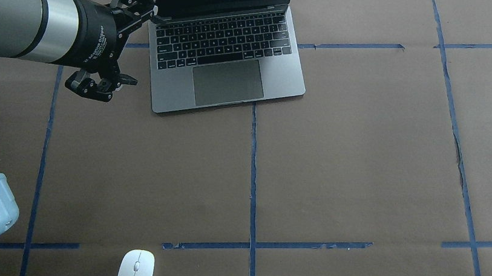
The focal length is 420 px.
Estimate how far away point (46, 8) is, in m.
0.37
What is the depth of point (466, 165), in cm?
81.4
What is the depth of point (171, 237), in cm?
76.2
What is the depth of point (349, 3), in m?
0.94
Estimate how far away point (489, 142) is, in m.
0.82
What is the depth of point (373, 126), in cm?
83.4
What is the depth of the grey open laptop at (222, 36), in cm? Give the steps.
Edges: (148, 43), (295, 28)
True size ≈ 31.2 cm
Size in the image = √((295 − 148)² + (43 − 28)²) = 148 px
Distance = focal length × true size ÷ size in the image = 420 × 31.2 ÷ 148 = 88.5 cm
